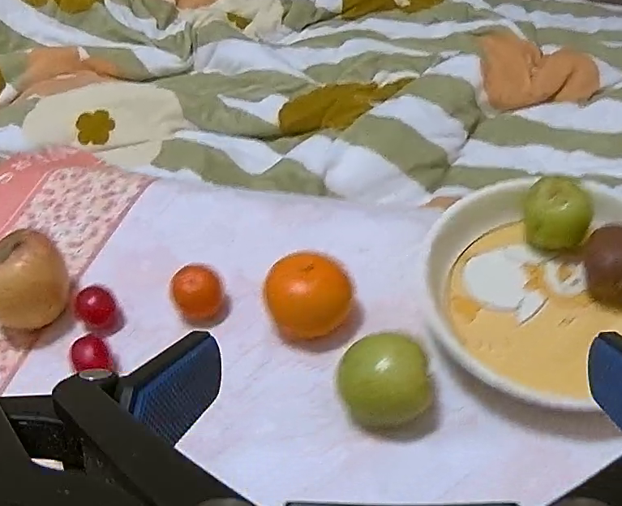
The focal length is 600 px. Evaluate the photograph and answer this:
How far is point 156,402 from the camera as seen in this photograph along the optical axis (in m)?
0.107

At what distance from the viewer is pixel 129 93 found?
930 mm

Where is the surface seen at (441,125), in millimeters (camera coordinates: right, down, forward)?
(182, -179, 825)

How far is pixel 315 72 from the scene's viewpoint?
3.333ft

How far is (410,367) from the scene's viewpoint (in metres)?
0.317

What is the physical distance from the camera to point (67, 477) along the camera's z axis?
0.065m

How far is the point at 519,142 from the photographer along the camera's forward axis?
2.762 feet

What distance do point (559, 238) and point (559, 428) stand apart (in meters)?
0.137

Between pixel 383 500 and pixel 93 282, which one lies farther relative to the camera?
pixel 93 282

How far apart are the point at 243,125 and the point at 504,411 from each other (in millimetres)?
665

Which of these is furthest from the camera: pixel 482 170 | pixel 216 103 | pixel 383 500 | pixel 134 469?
pixel 216 103

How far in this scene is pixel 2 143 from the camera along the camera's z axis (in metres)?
0.913

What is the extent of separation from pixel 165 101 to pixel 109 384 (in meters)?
0.881

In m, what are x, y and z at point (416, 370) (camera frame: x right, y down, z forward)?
(0.055, 0.063, 0.316)

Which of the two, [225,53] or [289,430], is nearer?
[289,430]

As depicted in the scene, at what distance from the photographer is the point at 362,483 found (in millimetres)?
316

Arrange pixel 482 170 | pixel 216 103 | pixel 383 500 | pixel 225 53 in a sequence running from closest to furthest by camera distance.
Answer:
pixel 383 500 → pixel 482 170 → pixel 216 103 → pixel 225 53

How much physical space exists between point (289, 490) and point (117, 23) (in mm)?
1037

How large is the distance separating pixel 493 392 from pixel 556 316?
0.073 m

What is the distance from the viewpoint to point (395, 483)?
1.028 ft

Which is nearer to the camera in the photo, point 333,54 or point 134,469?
point 134,469

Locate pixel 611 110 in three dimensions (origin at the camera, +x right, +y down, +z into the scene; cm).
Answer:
(47.2, -22.2, 85.4)

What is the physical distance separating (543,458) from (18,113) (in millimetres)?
968
